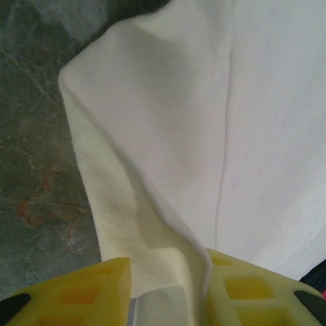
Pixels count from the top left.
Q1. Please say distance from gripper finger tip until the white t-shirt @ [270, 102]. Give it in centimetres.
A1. 8.6

